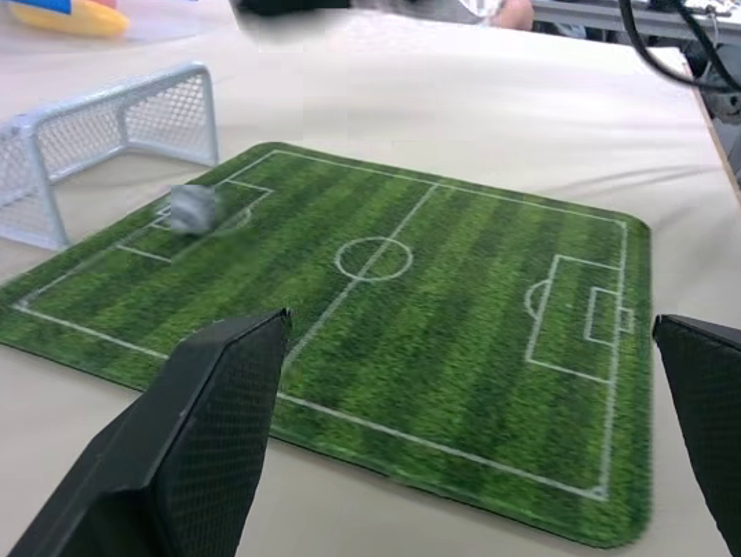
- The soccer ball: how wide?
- Measured across, the soccer ball comes to 19 millimeters.
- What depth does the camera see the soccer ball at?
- In camera coordinates, the soccer ball has a depth of 245 millimeters.
